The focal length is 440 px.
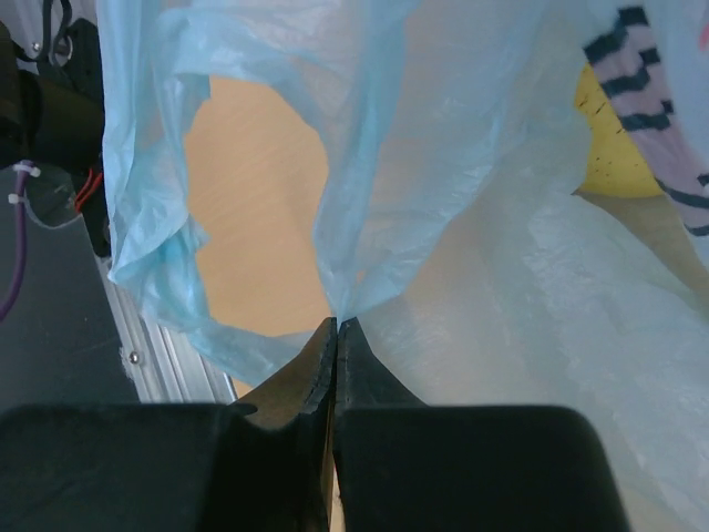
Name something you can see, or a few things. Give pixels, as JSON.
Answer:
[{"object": "yellow fruit", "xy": [608, 150]}]

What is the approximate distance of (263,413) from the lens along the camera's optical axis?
71 mm

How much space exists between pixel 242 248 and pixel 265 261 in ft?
0.069

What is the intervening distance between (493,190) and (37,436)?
0.804ft

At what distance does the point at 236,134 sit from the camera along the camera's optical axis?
31.3 cm

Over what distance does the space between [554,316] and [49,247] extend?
1.394 feet

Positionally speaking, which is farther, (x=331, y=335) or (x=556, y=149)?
(x=556, y=149)

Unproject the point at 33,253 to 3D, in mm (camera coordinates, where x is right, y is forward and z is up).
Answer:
(-296, 418, 14)

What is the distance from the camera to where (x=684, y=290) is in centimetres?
21.6

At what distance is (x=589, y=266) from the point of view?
0.232 metres

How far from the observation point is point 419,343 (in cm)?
25.9

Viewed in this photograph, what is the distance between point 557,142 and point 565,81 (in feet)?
0.095

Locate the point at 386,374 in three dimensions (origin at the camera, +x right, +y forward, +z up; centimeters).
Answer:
(0.8, 9.5, -2.3)

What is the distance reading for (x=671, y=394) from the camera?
0.712 ft

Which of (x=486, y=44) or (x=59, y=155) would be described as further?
(x=59, y=155)

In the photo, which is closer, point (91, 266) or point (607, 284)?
point (607, 284)

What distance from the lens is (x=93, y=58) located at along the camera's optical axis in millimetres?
368

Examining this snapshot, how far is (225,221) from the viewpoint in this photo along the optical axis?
1.033ft
